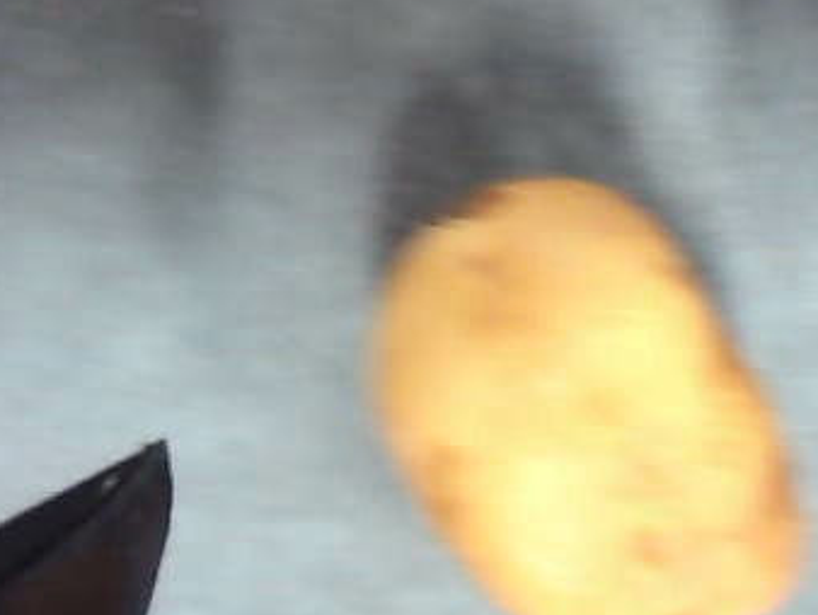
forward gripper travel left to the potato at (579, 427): 28 mm.
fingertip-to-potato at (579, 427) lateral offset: 5 mm to the right.
